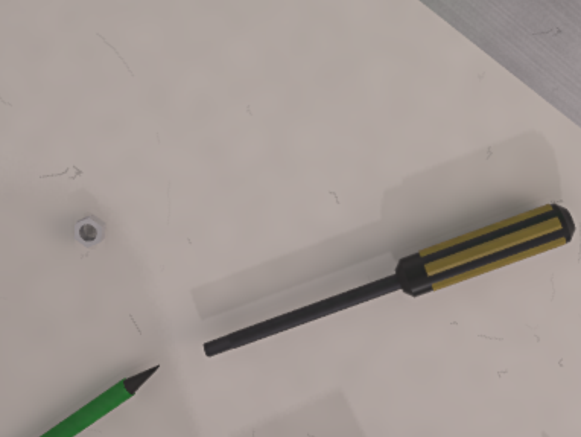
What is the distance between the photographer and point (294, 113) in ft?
0.871

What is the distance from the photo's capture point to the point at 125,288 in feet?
0.931

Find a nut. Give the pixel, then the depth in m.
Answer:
(84, 236), 0.276 m

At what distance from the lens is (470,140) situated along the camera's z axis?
266 millimetres

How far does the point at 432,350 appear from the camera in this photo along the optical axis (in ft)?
0.940

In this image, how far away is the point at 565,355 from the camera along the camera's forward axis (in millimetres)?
286

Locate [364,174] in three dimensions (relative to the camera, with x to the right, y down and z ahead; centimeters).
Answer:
(2.6, -1.6, 27.0)

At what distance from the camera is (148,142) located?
26.9cm

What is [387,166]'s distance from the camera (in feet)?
0.884

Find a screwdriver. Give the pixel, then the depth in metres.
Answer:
(431, 270), 0.263 metres

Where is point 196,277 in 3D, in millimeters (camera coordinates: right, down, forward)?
(-34, 21, 282)

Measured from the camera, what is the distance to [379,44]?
0.849 ft
